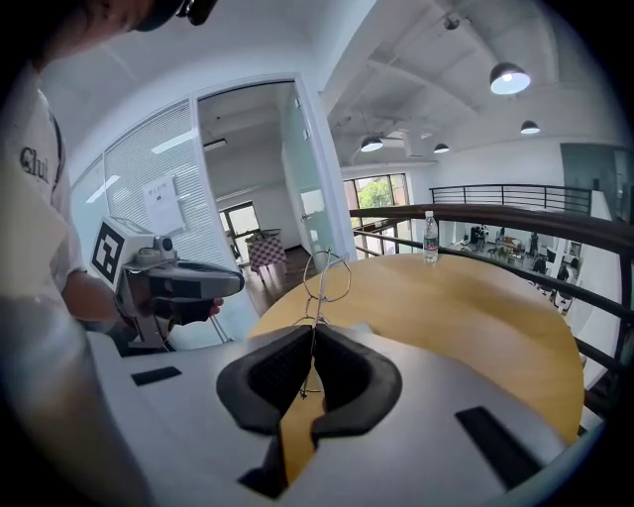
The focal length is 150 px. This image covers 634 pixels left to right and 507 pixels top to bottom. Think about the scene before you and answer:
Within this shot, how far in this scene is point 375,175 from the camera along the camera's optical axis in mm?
4764

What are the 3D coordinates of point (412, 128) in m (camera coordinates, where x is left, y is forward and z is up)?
(-2.453, 2.744, 3.084)

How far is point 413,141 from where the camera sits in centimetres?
283.1

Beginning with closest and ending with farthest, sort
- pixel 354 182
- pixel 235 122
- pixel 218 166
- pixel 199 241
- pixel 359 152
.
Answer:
pixel 199 241 → pixel 235 122 → pixel 218 166 → pixel 359 152 → pixel 354 182

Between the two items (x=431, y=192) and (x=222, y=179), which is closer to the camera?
(x=222, y=179)

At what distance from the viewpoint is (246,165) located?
3.294 m

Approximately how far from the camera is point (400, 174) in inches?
202.60

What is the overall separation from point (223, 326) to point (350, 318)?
1.338m

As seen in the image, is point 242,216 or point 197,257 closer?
point 197,257

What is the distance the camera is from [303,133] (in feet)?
3.799

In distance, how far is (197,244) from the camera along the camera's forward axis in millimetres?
1014

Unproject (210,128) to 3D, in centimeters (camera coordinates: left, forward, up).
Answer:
(204.3, 208.4, 240.2)

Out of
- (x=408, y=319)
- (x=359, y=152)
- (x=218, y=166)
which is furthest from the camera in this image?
(x=359, y=152)

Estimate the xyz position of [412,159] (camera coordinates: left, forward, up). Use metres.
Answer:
(-3.540, 4.394, 3.299)

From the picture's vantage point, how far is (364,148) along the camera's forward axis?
2860mm

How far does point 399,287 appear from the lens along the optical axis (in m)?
0.494

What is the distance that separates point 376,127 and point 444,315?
5114 mm

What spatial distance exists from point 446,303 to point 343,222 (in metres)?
1.024

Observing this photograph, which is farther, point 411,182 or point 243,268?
point 411,182

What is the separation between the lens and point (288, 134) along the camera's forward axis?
159.1cm

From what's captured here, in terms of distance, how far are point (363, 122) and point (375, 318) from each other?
15.350 feet

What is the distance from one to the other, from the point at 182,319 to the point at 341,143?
478.5 cm

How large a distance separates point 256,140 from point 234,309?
12.113 feet
